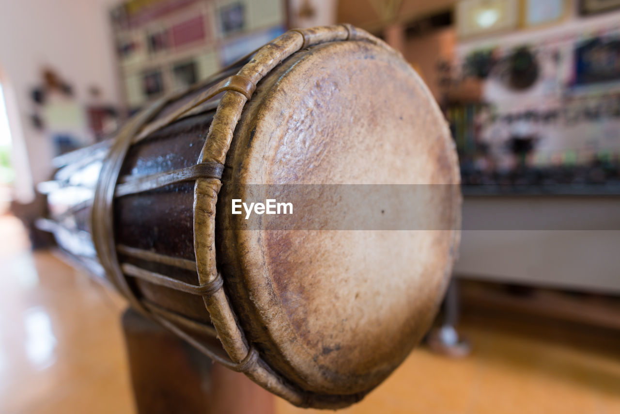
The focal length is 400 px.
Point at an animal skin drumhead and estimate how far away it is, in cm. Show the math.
Position in the image: (332, 267)
Edges: (327, 393), (349, 41)
Size in pixels = sqrt((349 - 327)**2 + (393 - 41)**2) = 353 px
Actual size ~ 28.4 cm
Distance = focal length * actual size / size in pixels = 400 * 28.4 / 353 = 32.2 cm
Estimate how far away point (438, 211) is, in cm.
43.9
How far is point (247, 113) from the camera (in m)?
0.269
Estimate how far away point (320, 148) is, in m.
0.302
